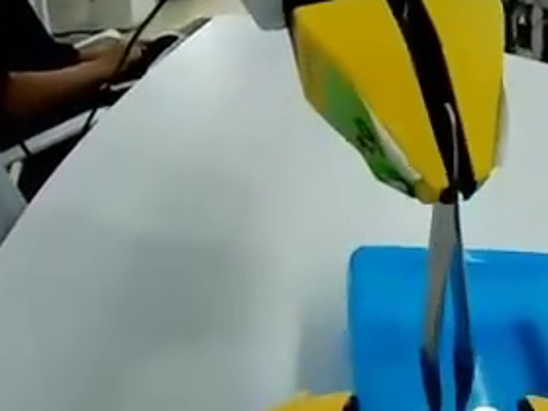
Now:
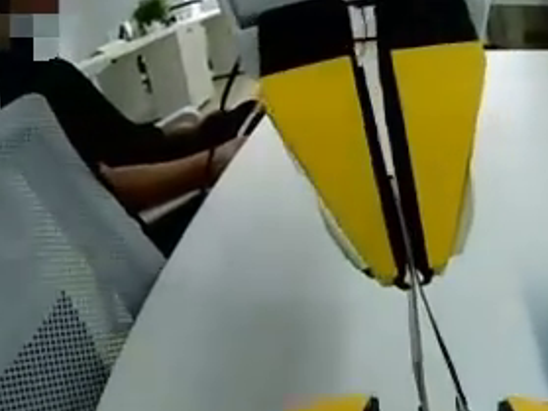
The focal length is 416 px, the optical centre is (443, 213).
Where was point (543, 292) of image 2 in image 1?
[318, 308]
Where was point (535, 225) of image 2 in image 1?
[348, 233]
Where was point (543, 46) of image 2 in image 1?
hidden
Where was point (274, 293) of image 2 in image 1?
[94, 257]
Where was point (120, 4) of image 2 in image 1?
out of view
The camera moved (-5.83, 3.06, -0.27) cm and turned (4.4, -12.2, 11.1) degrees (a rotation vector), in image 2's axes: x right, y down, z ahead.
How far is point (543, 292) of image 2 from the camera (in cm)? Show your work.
Same point in image 1: (318, 308)
Lens distortion: too large to triangulate
Depth ≈ 21.4 cm
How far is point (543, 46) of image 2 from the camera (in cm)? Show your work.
Same point in image 1: hidden, so can't triangulate
Depth ≈ 260.6 cm
